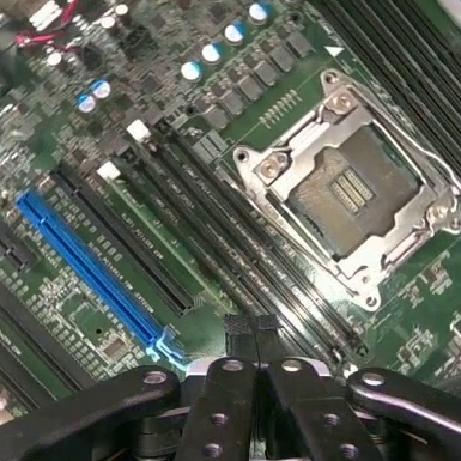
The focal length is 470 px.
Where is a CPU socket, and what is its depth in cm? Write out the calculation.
Location: (346, 184)
Edges: (292, 127), (415, 250)
Apparent size = sqrt((415 - 292)^2 + (250 - 127)^2) = 174 px
True size: about 8.3 cm
Distance from the camera = focal length * true size / apparent size = 470 * 8.3 / 174 = 22.4 cm
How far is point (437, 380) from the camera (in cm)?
23.3
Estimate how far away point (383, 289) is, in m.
0.231
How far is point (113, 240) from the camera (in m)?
0.219
